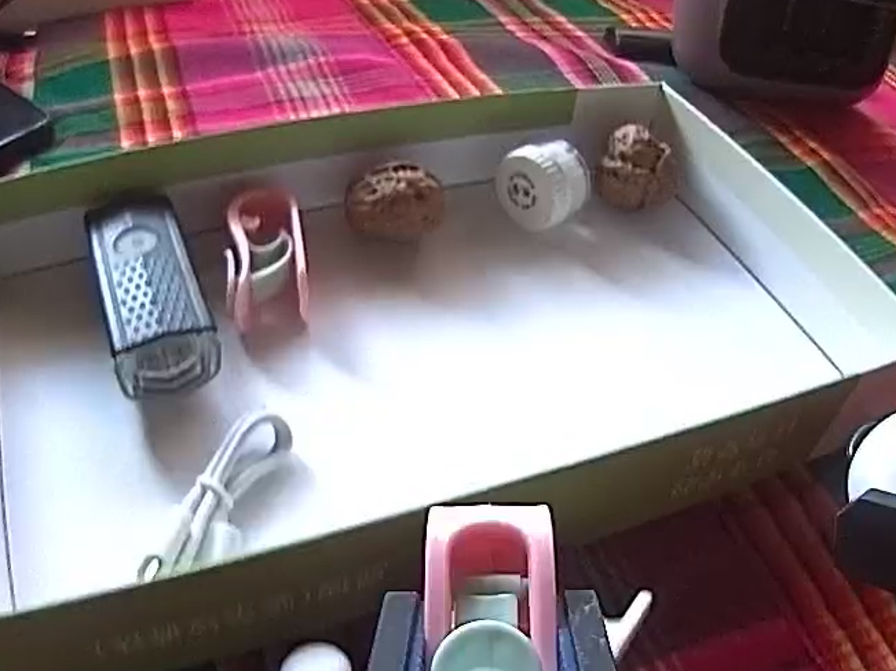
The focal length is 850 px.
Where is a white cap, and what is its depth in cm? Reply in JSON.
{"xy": [540, 184], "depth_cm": 25.9}
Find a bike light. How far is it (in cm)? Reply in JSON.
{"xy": [152, 301], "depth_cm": 19.9}
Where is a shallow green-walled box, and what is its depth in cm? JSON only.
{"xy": [778, 432], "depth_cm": 19.6}
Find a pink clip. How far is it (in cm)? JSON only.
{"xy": [264, 253], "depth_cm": 23.1}
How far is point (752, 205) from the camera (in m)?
0.266
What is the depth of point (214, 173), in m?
0.241
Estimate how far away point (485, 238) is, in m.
0.268
